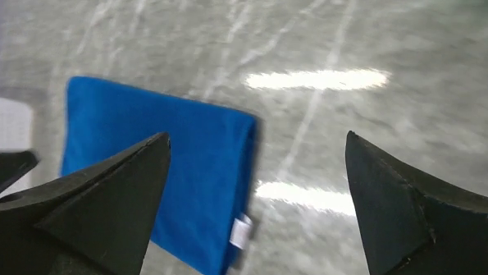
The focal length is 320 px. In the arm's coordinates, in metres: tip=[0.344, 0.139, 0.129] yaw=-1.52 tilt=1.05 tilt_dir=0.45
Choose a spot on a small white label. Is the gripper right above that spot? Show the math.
Small white label: at (241, 230)
Going straight down, the gripper lands at: (349, 132)
Error right in the image ≈ -0.094 m
Error up in the image ≈ -0.087 m
Image right, in the arm's axes = (cos(yaw), sin(yaw)) = (cos(-1.52), sin(-1.52)) = (0.051, -0.999)
Image up, in the arm's axes = (-sin(yaw), cos(yaw)) = (0.999, 0.051)
Move = error right × image right + error up × image up = -0.094 × (0.051, -0.999) + (-0.087) × (0.999, 0.051) = (-0.092, 0.089) m
New position = tip + move = (0.344, 0.139) + (-0.092, 0.089) = (0.252, 0.228) m
Distance to move = √((-0.092)² + 0.089²) = 0.128 m
Lined up (within 0.02 m)? 0.128 ≥ 0.02, so no
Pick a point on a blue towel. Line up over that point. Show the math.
Blue towel: at (111, 115)
Going straight down, the gripper lands at: (349, 132)
Error right in the image ≈ -0.292 m
Error up in the image ≈ 0.014 m
Image right, in the arm's axes = (cos(yaw), sin(yaw)) = (cos(-1.52), sin(-1.52)) = (0.051, -0.999)
Image up, in the arm's axes = (-sin(yaw), cos(yaw)) = (0.999, 0.051)
Move = error right × image right + error up × image up = -0.292 × (0.051, -0.999) + 0.014 × (0.999, 0.051) = (-0.001, 0.292) m
New position = tip + move = (0.344, 0.139) + (-0.001, 0.292) = (0.343, 0.431) m
Distance to move = √((-0.001)² + 0.292²) = 0.292 m
Lined up before the move (within 0.02 m)? 0.292 ≥ 0.02, so no
